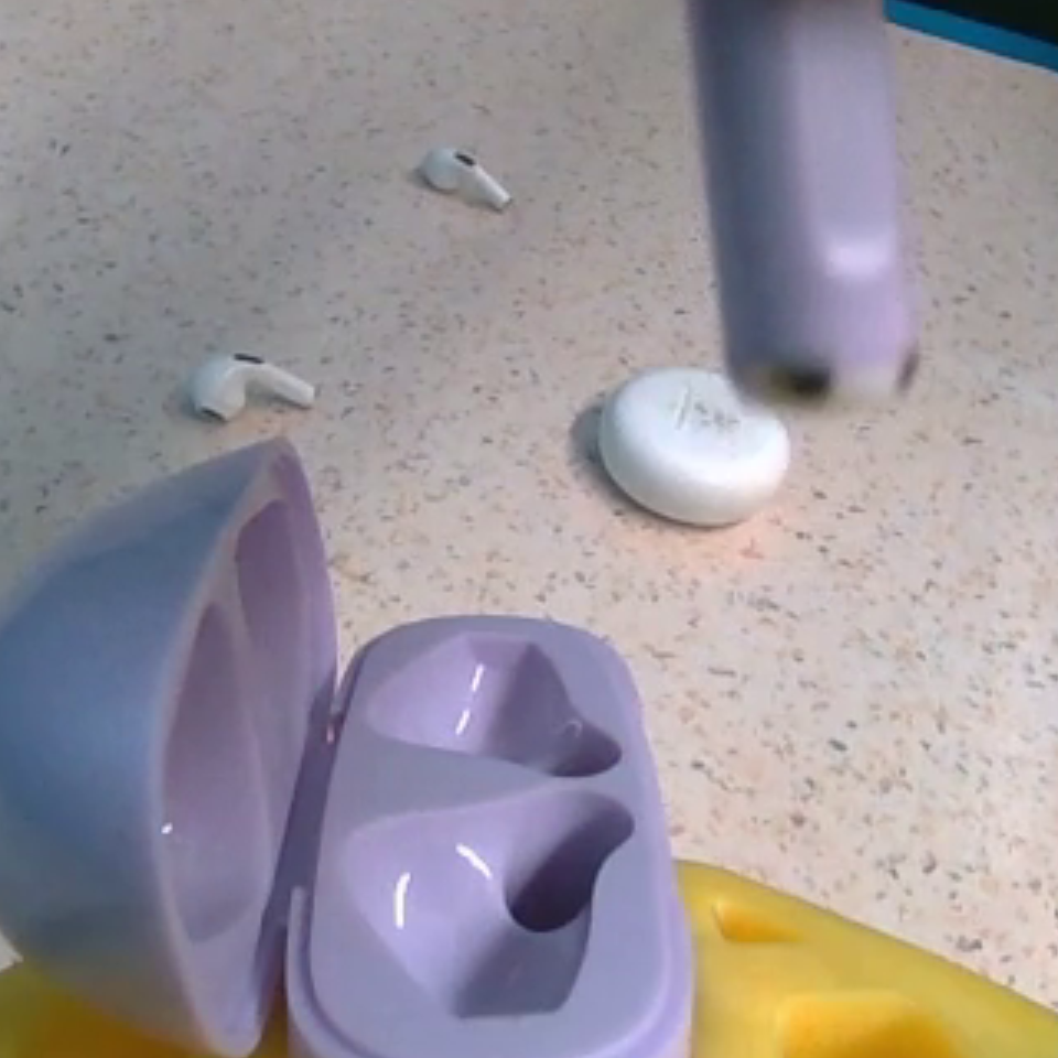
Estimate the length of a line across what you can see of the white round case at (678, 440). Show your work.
Real span ~ 4.7 cm
Edge pixels: (617, 392), (763, 506)
Span in the image = sqrt((763 - 617)**2 + (506 - 392)**2) = 185 px
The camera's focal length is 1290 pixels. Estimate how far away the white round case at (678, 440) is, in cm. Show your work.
Distance from the camera = focal length * real span / span in the image = 1290 * 4.7 / 185 = 32.8 cm
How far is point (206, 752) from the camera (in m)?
0.066
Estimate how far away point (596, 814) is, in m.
0.074
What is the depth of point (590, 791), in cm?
7.4
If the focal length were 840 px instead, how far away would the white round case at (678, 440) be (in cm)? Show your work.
Distance from the camera = focal length * real span / span in the image = 840 * 4.7 / 185 = 21.3 cm
